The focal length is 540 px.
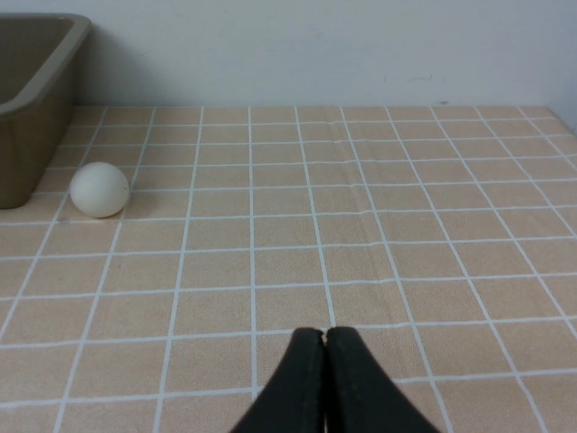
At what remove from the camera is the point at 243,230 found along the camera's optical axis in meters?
0.404

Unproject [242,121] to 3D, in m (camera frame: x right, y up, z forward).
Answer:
(-0.046, 0.095, 0.547)

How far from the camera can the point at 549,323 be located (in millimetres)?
325

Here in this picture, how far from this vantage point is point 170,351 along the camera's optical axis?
0.312 meters

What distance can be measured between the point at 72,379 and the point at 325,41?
0.382 metres

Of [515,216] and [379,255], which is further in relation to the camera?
[515,216]

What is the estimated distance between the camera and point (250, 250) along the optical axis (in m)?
0.384

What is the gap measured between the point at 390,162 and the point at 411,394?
0.241 meters

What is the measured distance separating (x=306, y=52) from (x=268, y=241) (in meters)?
0.236

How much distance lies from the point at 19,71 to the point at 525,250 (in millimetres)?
478

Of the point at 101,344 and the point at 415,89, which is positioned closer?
the point at 101,344

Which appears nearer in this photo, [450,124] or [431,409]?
[431,409]

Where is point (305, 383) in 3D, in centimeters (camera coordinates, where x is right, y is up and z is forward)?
(0.3, -2.8, 8.9)

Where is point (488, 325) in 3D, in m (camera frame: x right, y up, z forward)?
(0.121, -0.065, 0.325)

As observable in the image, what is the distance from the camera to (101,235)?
1.313 feet

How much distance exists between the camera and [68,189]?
449 mm

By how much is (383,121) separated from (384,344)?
0.945 feet

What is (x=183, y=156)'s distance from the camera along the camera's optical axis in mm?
491

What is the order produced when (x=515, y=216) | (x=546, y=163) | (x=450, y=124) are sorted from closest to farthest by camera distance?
(x=515, y=216), (x=546, y=163), (x=450, y=124)

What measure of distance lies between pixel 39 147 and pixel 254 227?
0.600 ft

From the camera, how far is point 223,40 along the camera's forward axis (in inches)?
21.10

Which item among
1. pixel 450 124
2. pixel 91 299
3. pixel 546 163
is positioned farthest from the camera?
pixel 450 124

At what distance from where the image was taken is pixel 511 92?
56.1 cm
